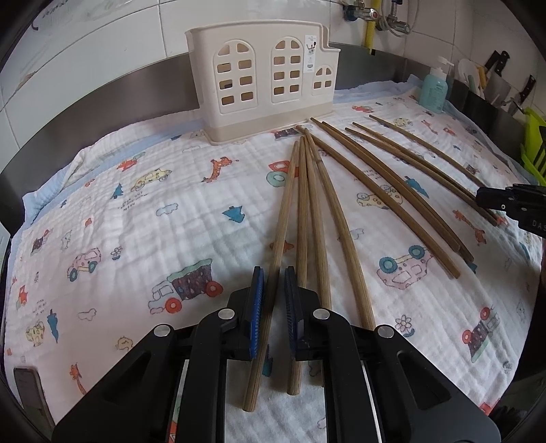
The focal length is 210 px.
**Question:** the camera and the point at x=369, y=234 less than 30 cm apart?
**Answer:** Yes

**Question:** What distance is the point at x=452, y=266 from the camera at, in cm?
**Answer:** About 11.7 cm

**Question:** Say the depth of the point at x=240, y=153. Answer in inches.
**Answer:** About 8.5 in

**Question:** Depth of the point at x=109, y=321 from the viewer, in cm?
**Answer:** About 10.1 cm

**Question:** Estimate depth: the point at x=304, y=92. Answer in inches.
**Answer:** About 9.1 in

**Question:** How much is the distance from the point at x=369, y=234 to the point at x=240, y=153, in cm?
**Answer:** About 15.2 cm

